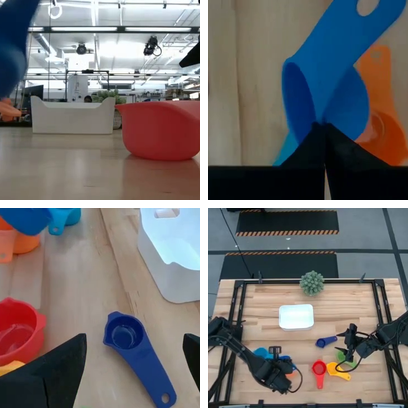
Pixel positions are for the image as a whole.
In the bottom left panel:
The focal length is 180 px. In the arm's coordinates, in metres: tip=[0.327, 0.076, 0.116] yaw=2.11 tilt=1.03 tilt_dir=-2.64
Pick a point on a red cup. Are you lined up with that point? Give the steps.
Red cup: at (2, 331)
Going straight down, the gripper lands at: (122, 394)
Error right in the image: about -0.161 m
Error up in the image: about 0.071 m
Image right, in the arm's axes = (cos(yaw), sin(yaw)) = (cos(2.11), sin(2.11)) = (-0.513, 0.858)
Image up, in the arm's axes = (-sin(yaw), cos(yaw)) = (-0.858, -0.513)
Move = error right * image right + error up * image up = -0.161 * (-0.513, 0.858) + 0.071 * (-0.858, -0.513) = (0.022, -0.175) m
Target = tip + move = (0.327, 0.076) + (0.022, -0.175) = (0.349, -0.099) m
Distance to move = sqrt(0.022^2 + (-0.175)^2) = 0.176 m
Lined up (within 0.02 m)? 0.176 >= 0.02, so no
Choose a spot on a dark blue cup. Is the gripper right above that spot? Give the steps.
Dark blue cup: at (125, 335)
Going straight down, the gripper lands at: (122, 394)
Error right in the image: about 0.003 m
Error up in the image: about 0.075 m
Image right, in the arm's axes = (cos(yaw), sin(yaw)) = (cos(2.11), sin(2.11)) = (-0.513, 0.858)
Image up, in the arm's axes = (-sin(yaw), cos(yaw)) = (-0.858, -0.513)
Move = error right * image right + error up * image up = 0.003 * (-0.513, 0.858) + 0.075 * (-0.858, -0.513) = (-0.066, -0.036) m
Target = tip + move = (0.327, 0.076) + (-0.066, -0.036) = (0.261, 0.040) m
Distance to move = sqrt((-0.066)^2 + (-0.036)^2) = 0.075 m
Lined up (within 0.02 m)? 0.075 >= 0.02, so no
